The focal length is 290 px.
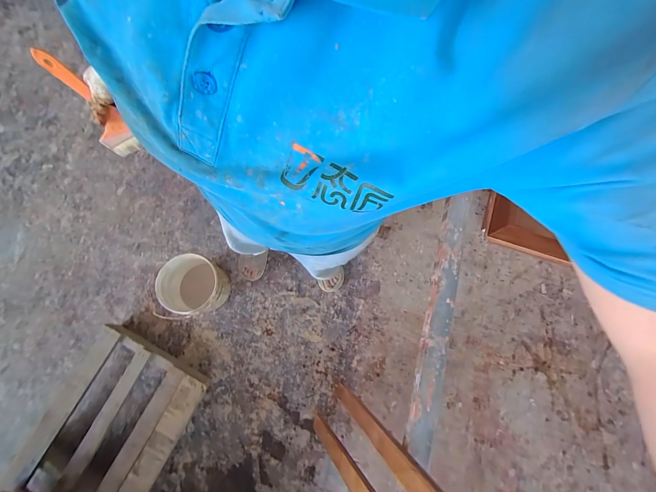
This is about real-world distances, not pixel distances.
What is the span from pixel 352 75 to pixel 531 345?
1430mm

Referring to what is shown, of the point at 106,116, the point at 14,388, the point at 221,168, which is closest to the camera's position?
the point at 221,168

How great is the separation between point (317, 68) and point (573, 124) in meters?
0.123

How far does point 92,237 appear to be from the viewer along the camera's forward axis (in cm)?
131.1

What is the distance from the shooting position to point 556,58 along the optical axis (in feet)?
0.375

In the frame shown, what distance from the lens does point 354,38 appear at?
14.5cm

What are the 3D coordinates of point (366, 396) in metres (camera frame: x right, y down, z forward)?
(0.152, 0.600, 1.162)

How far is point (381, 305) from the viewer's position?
1.244m

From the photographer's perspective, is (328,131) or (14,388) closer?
(328,131)

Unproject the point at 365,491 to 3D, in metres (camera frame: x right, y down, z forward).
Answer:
(0.090, 0.596, 0.706)

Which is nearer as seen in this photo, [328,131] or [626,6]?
[626,6]

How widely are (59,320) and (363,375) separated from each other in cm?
128.7

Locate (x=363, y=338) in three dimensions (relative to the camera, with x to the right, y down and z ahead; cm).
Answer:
(14.9, 38.6, 121.0)

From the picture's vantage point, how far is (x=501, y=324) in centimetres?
122.6

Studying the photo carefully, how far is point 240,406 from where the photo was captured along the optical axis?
114.6cm

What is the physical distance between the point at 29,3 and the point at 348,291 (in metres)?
2.405

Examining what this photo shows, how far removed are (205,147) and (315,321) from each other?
1084 millimetres

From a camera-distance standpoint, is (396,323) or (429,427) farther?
(396,323)

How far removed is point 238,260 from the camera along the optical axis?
4.208 feet

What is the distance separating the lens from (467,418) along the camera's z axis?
1.142 metres

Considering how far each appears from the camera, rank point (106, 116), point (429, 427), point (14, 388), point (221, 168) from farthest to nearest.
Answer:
point (14, 388)
point (429, 427)
point (106, 116)
point (221, 168)

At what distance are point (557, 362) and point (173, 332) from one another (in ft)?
5.189

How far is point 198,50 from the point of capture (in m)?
0.160
